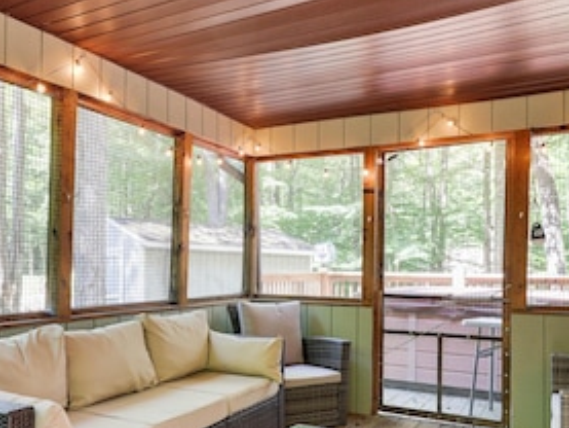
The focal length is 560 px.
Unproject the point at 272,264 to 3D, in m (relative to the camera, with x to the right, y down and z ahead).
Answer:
(-0.13, 0.47, 4.95)

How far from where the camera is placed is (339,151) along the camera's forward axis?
4.79 metres

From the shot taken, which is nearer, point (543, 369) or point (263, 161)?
point (543, 369)

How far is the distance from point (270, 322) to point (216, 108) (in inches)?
68.8

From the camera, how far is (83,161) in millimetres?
3179

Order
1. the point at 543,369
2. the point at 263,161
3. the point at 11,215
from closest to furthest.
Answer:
the point at 11,215 < the point at 543,369 < the point at 263,161

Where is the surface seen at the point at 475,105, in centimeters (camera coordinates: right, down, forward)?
(137, -76, 438)

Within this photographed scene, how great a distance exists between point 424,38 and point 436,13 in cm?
31

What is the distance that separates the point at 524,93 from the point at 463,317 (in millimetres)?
1700

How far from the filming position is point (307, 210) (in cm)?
489

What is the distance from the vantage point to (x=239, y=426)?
2.98 m

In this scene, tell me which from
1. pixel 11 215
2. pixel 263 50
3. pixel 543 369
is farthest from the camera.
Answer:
pixel 543 369

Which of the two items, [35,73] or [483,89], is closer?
[35,73]

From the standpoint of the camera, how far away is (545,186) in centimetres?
412

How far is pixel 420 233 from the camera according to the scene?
14.9 ft

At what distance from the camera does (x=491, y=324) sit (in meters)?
4.37

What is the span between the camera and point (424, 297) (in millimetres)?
4540

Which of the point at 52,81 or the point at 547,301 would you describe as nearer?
the point at 52,81

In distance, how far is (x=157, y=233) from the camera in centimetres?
382

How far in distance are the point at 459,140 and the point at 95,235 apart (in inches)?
108

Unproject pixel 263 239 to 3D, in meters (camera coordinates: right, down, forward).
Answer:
(-0.21, 0.25, 4.99)

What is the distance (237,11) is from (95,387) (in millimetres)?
1986

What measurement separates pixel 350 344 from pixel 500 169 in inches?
66.0
